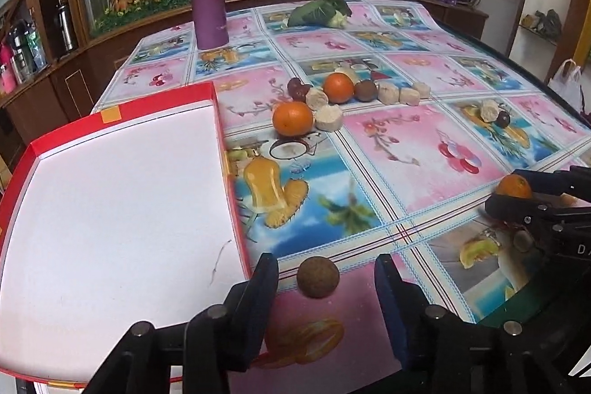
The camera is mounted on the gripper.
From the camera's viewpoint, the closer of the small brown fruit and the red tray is the small brown fruit.
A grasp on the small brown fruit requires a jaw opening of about 23 mm.
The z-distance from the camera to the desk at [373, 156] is 227 mm.
